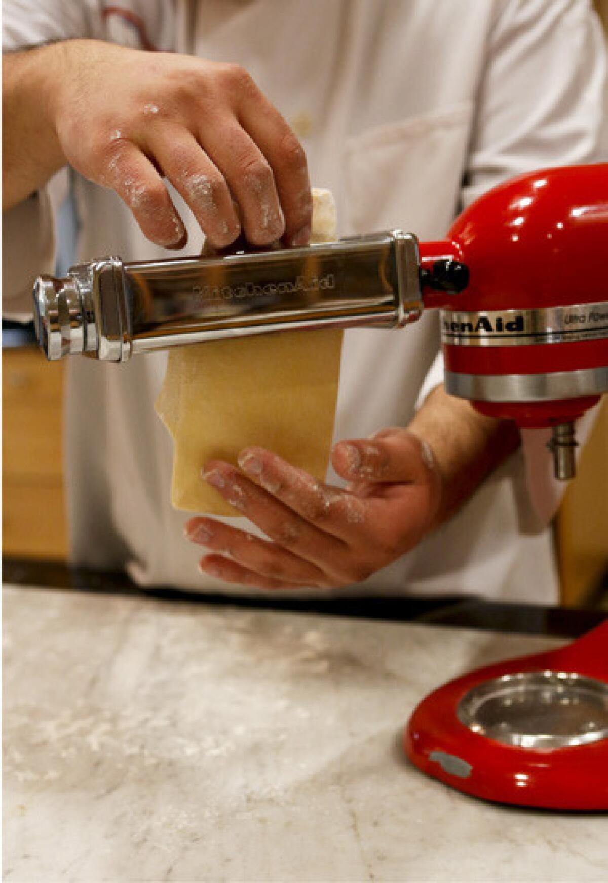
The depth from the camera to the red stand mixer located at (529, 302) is 90.7 centimeters.
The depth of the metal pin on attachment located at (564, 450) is 99.3 centimeters.
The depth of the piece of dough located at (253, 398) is 97.5 centimeters.
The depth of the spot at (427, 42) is 126.6 centimeters.
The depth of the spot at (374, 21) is 125.2 centimeters.
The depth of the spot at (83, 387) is 142.8 centimeters.
